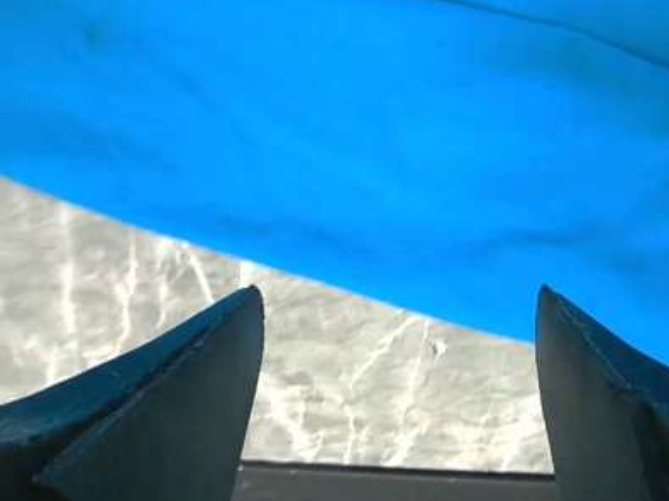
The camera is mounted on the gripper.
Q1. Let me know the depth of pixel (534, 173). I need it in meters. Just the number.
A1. 0.211

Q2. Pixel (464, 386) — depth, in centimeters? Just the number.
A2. 27.5

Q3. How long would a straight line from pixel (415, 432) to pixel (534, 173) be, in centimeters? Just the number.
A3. 14.1

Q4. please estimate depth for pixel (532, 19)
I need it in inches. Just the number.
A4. 7.4

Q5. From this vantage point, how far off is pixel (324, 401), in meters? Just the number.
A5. 0.305

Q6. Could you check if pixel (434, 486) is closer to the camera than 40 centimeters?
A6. yes

